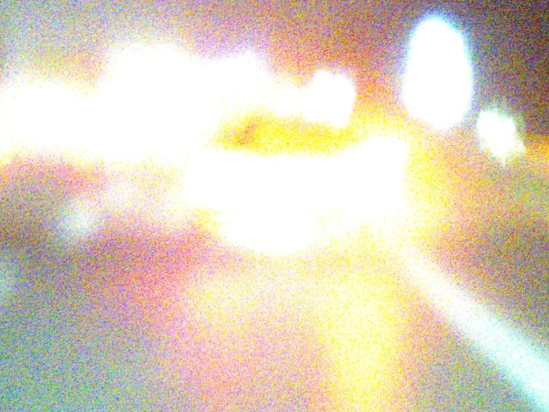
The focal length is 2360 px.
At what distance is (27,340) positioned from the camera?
15322 millimetres

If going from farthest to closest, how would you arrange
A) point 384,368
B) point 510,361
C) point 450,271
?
point 450,271 → point 510,361 → point 384,368

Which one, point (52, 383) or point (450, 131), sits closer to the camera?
point (52, 383)

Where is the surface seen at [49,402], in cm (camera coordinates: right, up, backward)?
(-115, -100, -1215)

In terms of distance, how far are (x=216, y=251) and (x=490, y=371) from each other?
22.8 ft

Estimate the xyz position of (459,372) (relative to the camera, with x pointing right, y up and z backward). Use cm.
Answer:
(104, -93, -1339)

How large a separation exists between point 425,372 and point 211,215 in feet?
23.3

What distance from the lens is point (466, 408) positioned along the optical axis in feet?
39.5

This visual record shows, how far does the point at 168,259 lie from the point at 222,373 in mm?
7653

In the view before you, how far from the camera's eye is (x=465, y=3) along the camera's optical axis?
79.5 meters

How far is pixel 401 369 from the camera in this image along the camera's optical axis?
1349 centimetres

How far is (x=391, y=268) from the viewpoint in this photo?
20431 mm

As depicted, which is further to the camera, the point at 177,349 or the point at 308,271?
the point at 308,271

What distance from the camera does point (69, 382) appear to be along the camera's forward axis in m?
12.9

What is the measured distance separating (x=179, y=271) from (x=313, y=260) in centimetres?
117

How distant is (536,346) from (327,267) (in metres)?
5.61

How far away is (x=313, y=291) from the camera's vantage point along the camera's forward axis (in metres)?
20.3

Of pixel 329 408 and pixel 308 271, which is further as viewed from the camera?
pixel 308 271

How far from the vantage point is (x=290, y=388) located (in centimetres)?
1286

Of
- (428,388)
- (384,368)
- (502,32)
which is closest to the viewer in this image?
(428,388)

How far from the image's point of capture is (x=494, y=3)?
79416mm

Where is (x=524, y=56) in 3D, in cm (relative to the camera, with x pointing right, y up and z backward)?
(844, 500, -7952)

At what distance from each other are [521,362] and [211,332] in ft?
7.27
